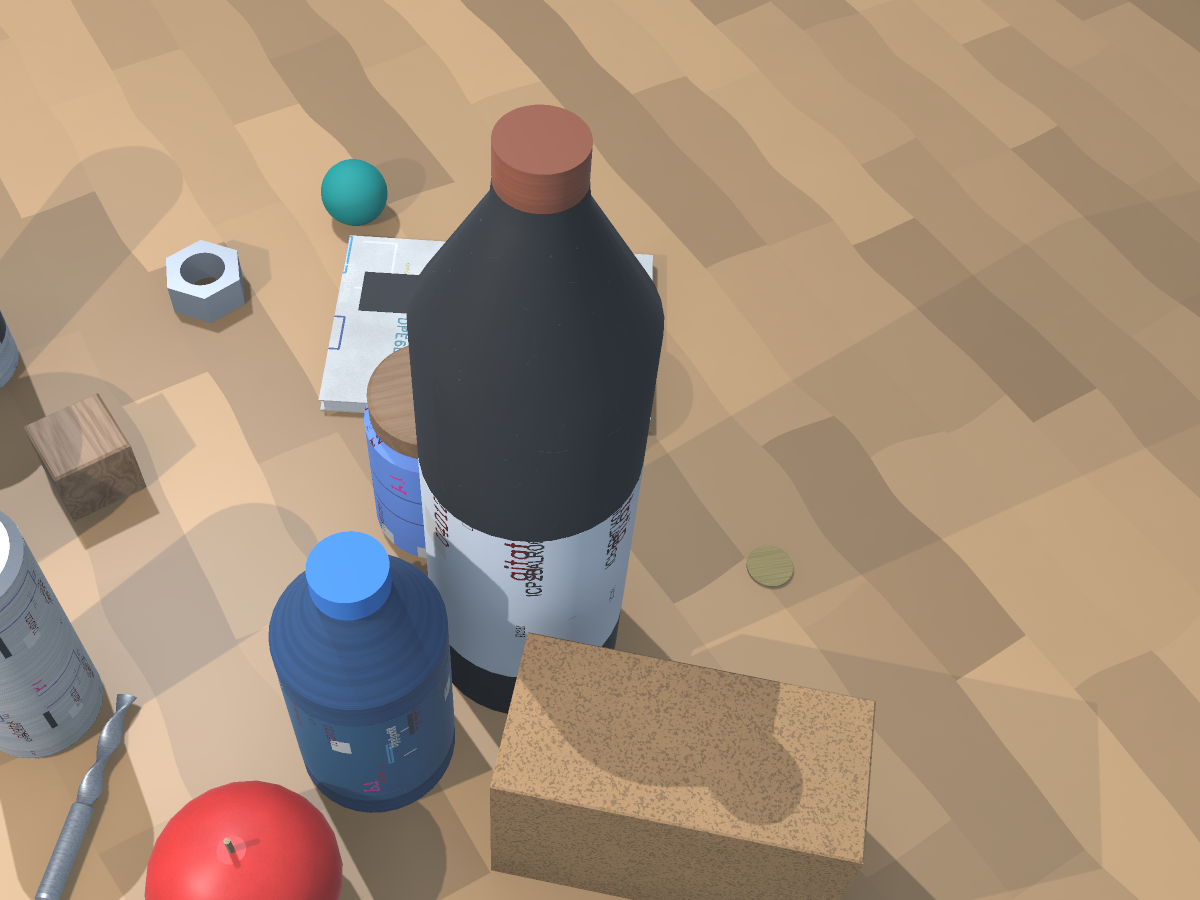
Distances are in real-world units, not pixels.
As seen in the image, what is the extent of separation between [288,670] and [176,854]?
0.274 ft

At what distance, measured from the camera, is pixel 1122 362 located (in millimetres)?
772

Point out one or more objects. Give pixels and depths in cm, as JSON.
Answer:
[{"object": "ball", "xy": [354, 192], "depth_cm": 76.7}, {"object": "bottle", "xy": [366, 674], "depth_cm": 50.2}]

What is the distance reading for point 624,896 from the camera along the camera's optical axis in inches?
22.72

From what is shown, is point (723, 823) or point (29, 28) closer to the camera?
point (723, 823)

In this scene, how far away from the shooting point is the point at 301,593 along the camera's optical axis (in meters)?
0.51

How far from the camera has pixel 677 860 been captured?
0.53 meters

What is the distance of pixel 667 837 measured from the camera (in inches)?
20.11

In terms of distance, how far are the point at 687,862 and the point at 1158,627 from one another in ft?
0.96

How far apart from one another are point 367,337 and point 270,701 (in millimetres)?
213

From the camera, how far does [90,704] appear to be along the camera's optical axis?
59.7cm

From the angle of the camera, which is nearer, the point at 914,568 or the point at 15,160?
the point at 914,568

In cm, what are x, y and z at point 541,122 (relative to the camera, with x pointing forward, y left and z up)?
(40.1, 1.7, 9.7)

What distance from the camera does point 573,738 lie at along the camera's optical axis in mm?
516

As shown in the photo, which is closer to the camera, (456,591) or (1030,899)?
(456,591)

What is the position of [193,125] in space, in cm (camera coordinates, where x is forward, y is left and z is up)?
(83.7, 25.2, 20.1)

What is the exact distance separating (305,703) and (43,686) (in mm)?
125

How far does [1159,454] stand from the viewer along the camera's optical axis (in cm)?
73.5
